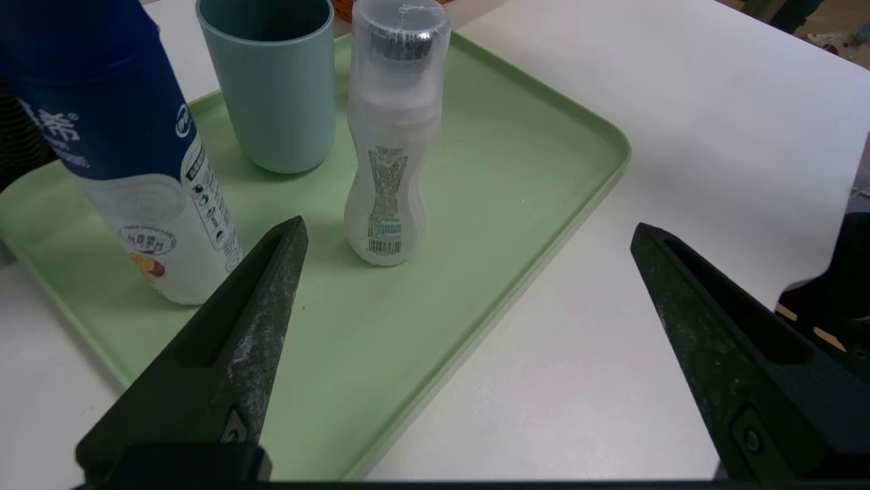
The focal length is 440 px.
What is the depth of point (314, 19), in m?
0.263
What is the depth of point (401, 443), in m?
0.220
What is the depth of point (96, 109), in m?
0.139
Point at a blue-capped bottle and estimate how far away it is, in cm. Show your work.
Pixel: (129, 157)
Opposite edges: (72, 173), (181, 92)
Size in the image = √((181 − 72)² + (173 − 92)²) = 136 px
Actual size ≈ 4.9 cm
Depth = focal length × actual size / size in the image = 440 × 4.9 / 136 = 15.9 cm
